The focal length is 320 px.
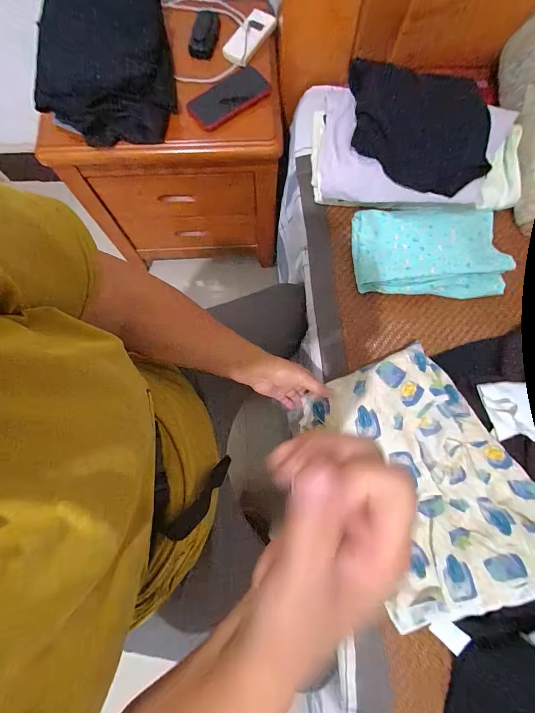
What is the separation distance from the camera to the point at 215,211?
2.736 ft

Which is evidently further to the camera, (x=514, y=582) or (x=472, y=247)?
(x=472, y=247)

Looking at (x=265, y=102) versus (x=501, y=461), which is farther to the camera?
(x=265, y=102)

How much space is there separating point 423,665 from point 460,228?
643 millimetres

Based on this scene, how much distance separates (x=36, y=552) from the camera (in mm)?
160

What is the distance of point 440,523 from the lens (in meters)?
0.44

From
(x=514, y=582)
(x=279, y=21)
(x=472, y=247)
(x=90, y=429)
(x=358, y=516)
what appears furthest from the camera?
(x=279, y=21)

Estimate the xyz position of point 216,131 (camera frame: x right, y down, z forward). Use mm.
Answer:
(-100, -443, 628)

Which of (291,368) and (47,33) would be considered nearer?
(291,368)

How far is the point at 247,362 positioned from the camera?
43.4 cm

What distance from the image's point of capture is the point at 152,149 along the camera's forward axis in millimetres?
629

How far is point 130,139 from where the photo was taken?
629 millimetres

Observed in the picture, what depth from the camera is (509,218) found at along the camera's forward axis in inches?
23.24

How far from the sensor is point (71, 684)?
16.0 centimetres

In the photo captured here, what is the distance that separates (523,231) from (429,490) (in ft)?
1.64

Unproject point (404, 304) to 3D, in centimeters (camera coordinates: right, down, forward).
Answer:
(23.4, -9.0, 54.8)

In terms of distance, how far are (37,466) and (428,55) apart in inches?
34.63

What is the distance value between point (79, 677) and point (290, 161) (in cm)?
77.2

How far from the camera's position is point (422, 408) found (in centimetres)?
47.6

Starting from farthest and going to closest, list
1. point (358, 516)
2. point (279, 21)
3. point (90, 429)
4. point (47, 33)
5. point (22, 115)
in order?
point (22, 115) > point (279, 21) > point (47, 33) > point (90, 429) > point (358, 516)

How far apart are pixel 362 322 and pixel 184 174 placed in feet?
1.66

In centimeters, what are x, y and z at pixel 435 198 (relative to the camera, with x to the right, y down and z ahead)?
(27.1, -25.6, 51.8)

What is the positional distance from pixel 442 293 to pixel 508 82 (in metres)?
0.38
